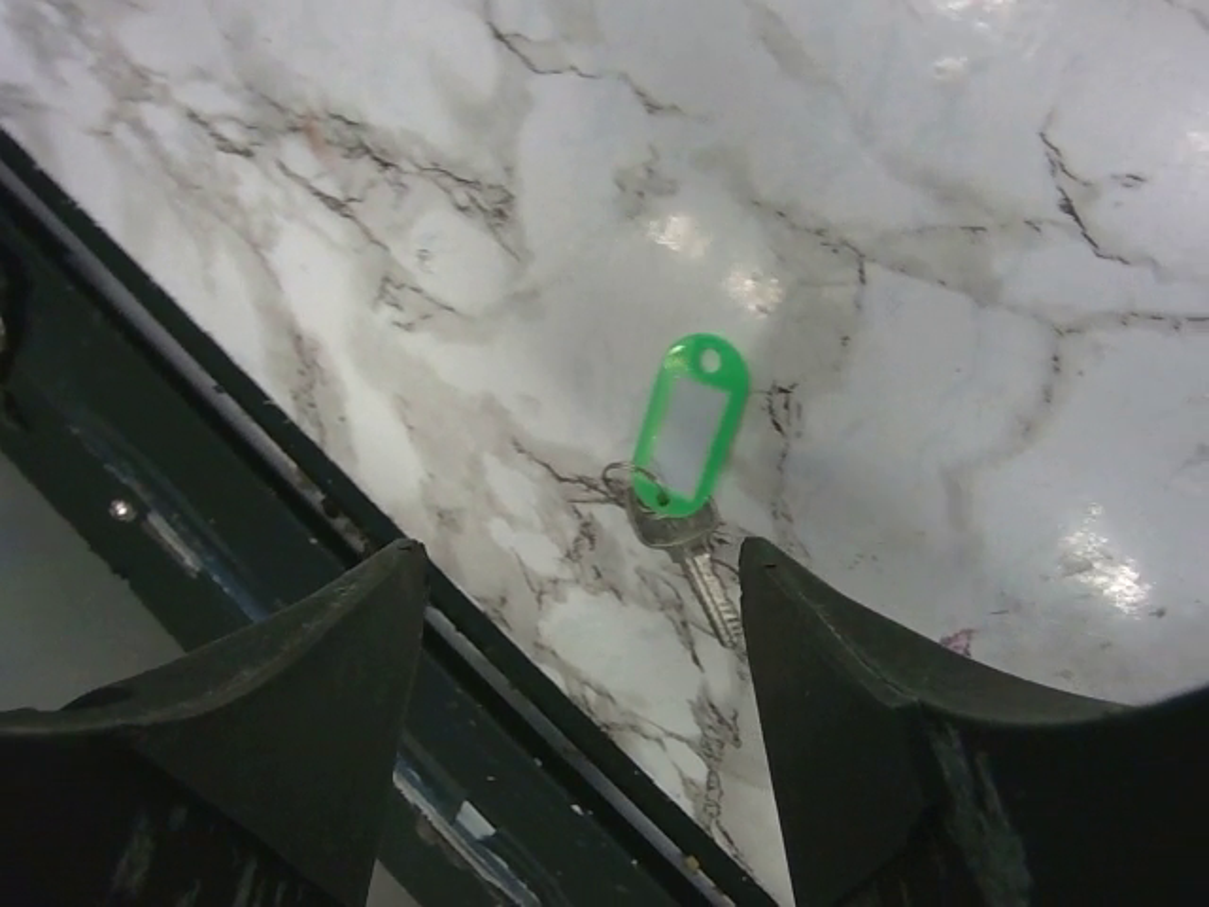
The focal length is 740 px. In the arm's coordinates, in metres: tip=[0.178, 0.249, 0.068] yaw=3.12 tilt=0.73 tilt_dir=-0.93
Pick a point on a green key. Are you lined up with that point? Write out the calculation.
Green key: pixel (692, 420)
Where the gripper would land if lowered vertically: (683, 475)
Error right in the picture ≈ 0.003 m
Error up in the picture ≈ 0.016 m
Picture right, in the arm's axes = (cos(yaw), sin(yaw)) = (cos(3.12), sin(3.12)) = (-1.000, 0.022)
Picture up, in the arm's axes = (-sin(yaw), cos(yaw)) = (-0.022, -1.000)
Move = error right * picture right + error up * picture up = 0.003 * (-1.000, 0.022) + 0.016 * (-0.022, -1.000) = (-0.003, -0.016) m
Target = tip + move = (0.178, 0.249) + (-0.003, -0.016) = (0.175, 0.233) m
Distance to move = sqrt((-0.003)^2 + (-0.016)^2) = 0.016 m
Lined up (within 0.02 m)? 0.016 < 0.02, so yes
